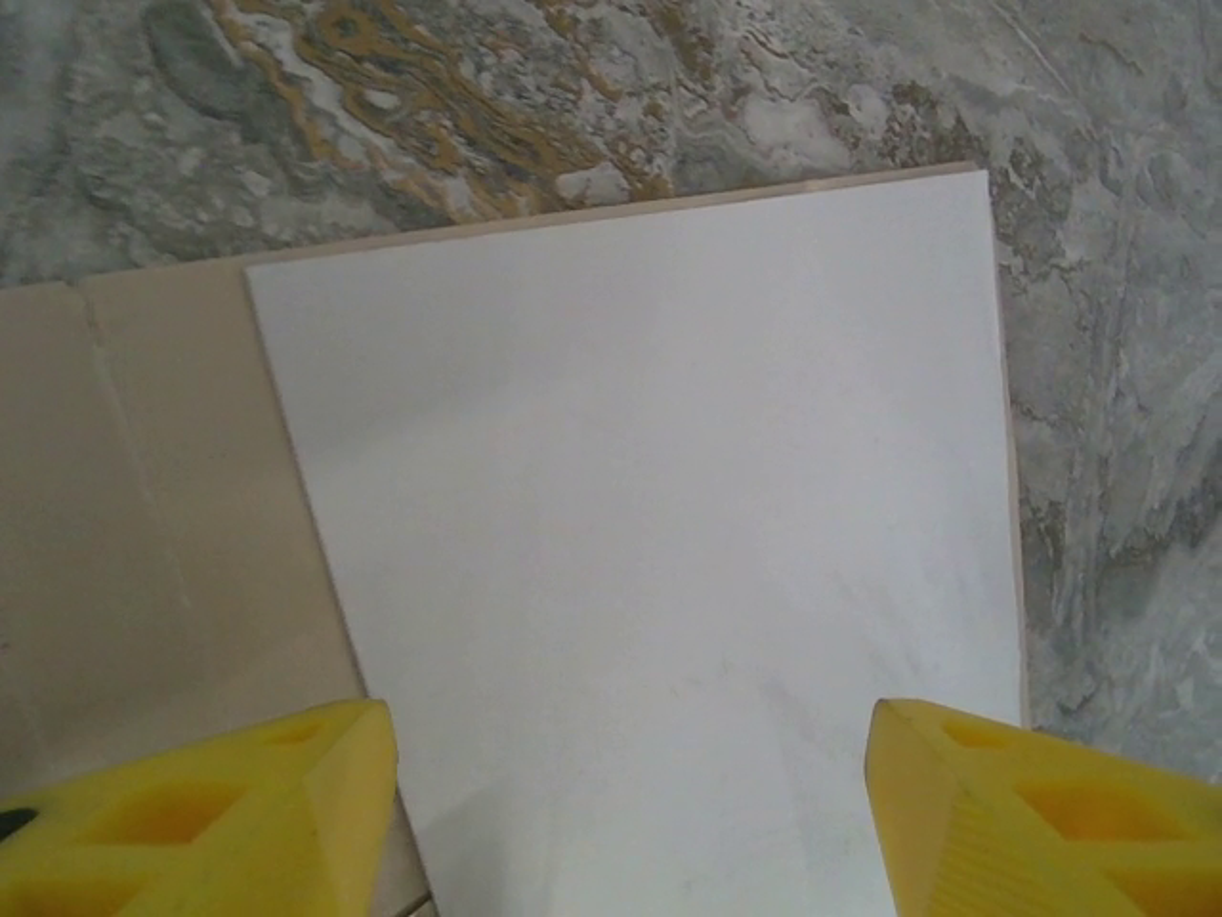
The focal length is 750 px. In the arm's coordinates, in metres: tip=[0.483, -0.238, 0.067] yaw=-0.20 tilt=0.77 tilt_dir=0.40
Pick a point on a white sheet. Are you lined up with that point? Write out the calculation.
White sheet: at (659, 488)
Spot straight below the gripper: (469, 658)
Offset right in the picture ≈ 0.043 m
Offset up in the picture ≈ 0.026 m
Picture right, in the arm's axes = (cos(yaw), sin(yaw)) = (cos(-0.20), sin(-0.20)) = (0.980, -0.199)
Picture up, in the arm's axes = (-sin(yaw), cos(yaw)) = (0.199, 0.980)
Move = offset right × picture right + offset up × picture up = 0.043 × (0.980, -0.199) + 0.026 × (0.199, 0.980) = (0.047, 0.017) m
Target = tip + move = (0.483, -0.238) + (0.047, 0.017) = (0.530, -0.221) m
Length of the move = √(0.047² + 0.017²) = 0.050 m
Lined up (within 0.02 m)? 0.050 ≥ 0.02, so no
